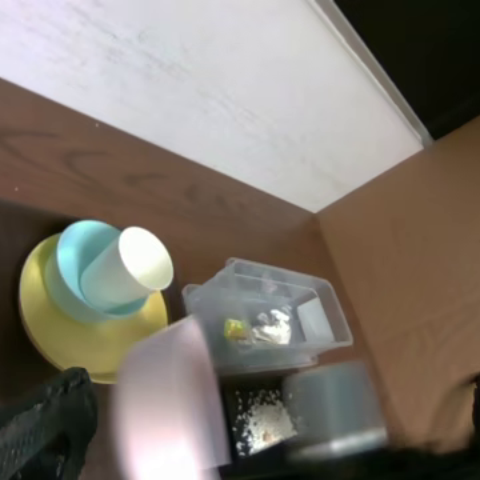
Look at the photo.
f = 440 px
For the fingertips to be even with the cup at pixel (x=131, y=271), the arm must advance 32.0 cm.
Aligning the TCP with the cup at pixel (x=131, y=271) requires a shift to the left.
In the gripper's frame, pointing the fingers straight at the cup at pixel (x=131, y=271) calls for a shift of 15.5 cm left and 15.5 cm down.
